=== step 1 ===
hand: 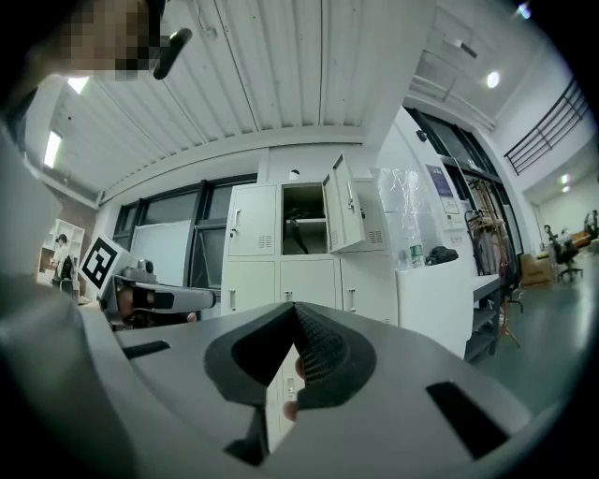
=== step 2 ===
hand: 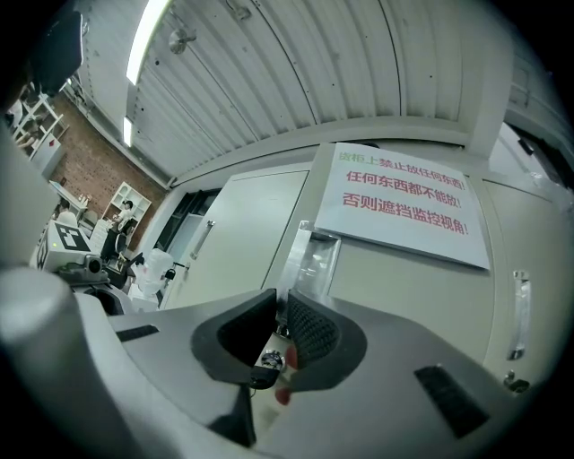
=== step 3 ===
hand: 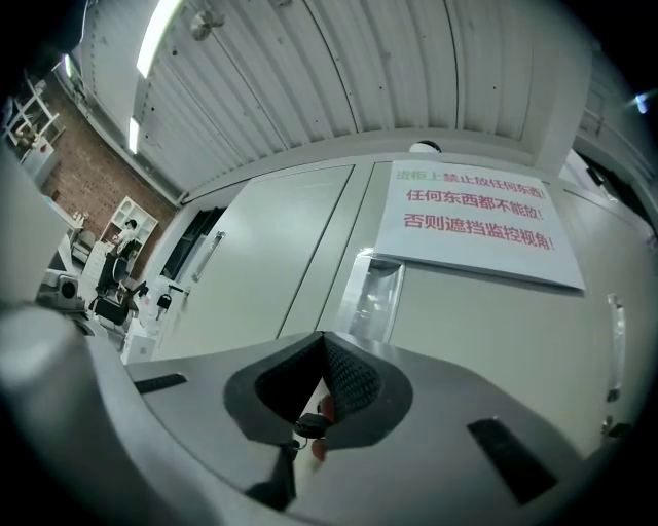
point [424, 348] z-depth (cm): 8.5
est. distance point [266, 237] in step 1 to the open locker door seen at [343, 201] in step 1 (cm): 42.4
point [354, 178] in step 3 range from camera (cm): 19.8
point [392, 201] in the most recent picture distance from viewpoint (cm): 15.3
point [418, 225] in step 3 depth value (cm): 12.8
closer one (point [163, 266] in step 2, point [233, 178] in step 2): point [233, 178] in step 2
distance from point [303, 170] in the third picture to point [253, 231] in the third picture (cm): 14.9
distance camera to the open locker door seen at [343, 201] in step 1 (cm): 59.0
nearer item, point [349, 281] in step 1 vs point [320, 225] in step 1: point [349, 281] in step 1
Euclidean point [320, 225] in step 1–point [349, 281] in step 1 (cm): 37.3
